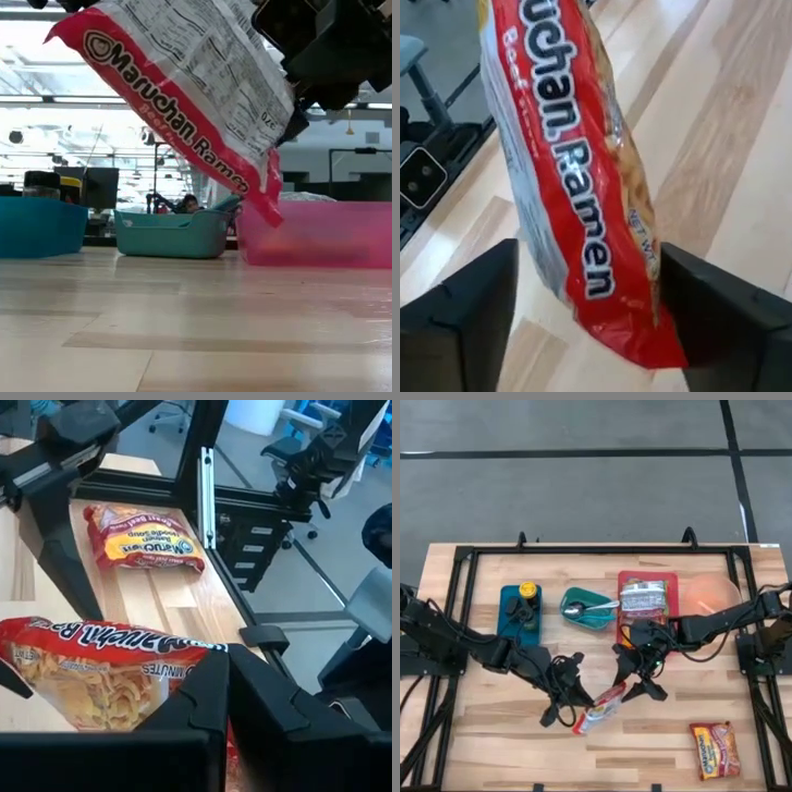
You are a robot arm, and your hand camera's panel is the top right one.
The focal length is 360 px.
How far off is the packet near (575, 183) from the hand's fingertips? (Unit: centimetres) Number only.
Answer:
3.9
